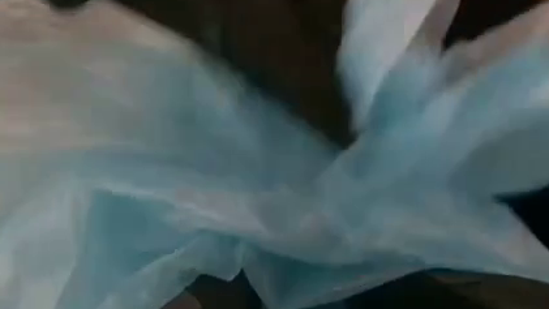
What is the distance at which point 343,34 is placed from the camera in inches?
3.14

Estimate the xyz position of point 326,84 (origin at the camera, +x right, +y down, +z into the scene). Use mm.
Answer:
(10, -13, 79)

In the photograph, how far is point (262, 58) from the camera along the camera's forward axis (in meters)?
0.076

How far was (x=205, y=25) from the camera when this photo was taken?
0.075m

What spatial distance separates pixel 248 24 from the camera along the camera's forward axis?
7.4 centimetres

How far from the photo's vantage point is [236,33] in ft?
0.244

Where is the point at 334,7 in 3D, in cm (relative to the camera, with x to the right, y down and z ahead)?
(1.1, -2.7, 7.8)

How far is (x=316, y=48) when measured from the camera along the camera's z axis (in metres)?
0.078

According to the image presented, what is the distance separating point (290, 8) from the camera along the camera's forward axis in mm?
75

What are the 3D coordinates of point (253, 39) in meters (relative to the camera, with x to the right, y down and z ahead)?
(-0.004, -0.020, 0.075)

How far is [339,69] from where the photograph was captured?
80mm

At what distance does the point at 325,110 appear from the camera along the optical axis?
3.11 inches
